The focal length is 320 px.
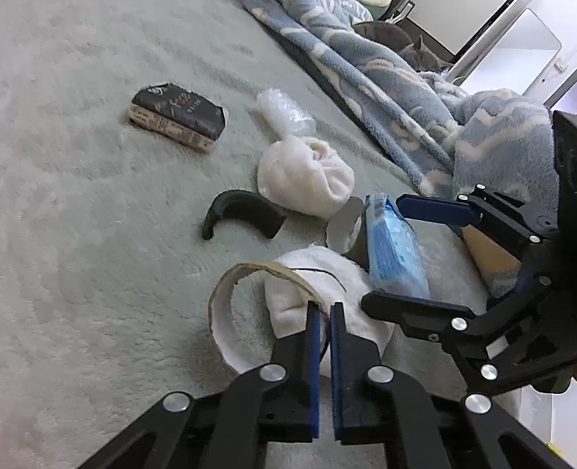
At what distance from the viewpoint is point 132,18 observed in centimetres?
30.4

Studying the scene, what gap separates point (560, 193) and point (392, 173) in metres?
0.236

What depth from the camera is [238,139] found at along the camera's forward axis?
0.252 m

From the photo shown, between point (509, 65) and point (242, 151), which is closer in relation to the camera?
point (242, 151)

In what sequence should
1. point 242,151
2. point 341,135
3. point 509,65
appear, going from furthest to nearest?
point 509,65
point 341,135
point 242,151

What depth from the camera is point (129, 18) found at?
301mm

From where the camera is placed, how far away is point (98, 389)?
104 mm

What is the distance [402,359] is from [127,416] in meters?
0.168

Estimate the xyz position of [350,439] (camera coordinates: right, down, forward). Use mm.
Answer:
(14, 51, 66)

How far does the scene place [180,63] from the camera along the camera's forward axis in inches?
11.25

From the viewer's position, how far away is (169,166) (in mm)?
198

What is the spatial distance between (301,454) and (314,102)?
38.2 centimetres

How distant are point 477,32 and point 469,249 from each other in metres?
1.959

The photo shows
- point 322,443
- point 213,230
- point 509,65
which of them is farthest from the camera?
point 509,65

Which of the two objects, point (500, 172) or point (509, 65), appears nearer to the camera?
point (500, 172)

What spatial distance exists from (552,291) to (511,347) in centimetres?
4.7

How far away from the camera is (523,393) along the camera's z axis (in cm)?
23.5

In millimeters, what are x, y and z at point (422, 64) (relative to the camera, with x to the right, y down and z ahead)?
(292, -386, 593)

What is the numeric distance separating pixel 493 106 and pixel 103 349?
462 mm

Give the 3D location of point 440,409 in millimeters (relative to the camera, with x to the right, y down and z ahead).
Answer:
(38, 46, 66)

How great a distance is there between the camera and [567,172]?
118 mm

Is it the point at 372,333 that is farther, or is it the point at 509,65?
the point at 509,65

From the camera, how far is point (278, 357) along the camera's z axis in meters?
0.090
